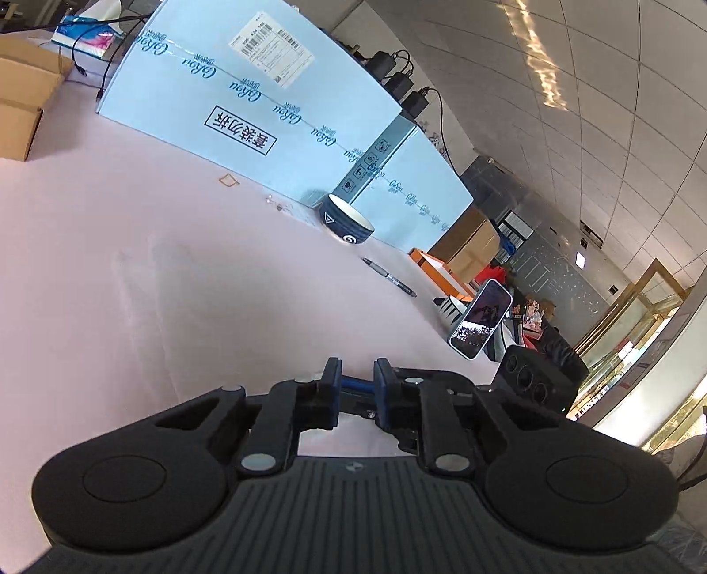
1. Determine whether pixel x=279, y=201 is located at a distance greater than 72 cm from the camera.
No
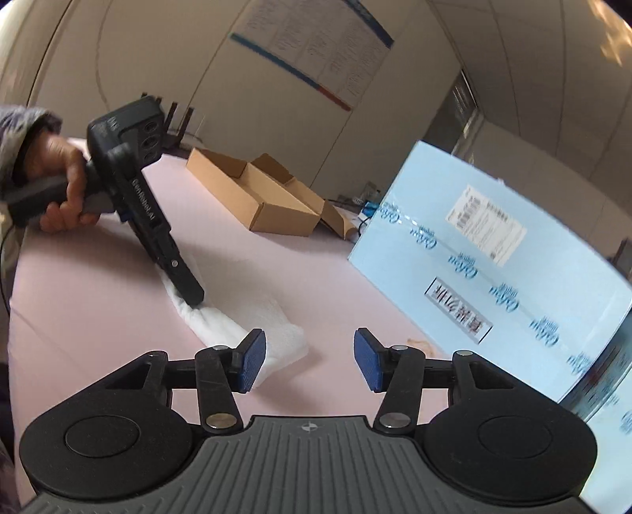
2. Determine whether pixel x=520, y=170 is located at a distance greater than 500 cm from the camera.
No
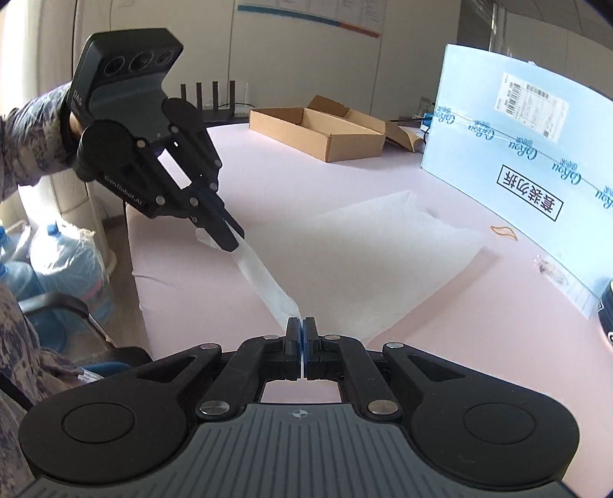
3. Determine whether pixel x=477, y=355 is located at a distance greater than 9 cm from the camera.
Yes
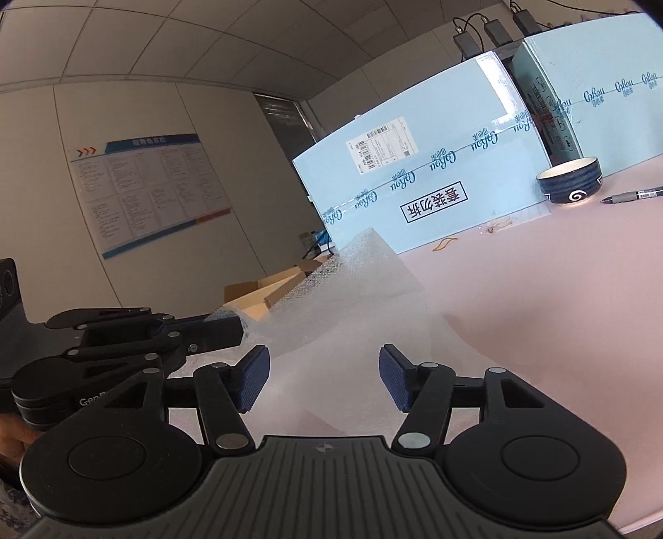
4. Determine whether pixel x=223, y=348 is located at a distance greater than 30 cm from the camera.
No
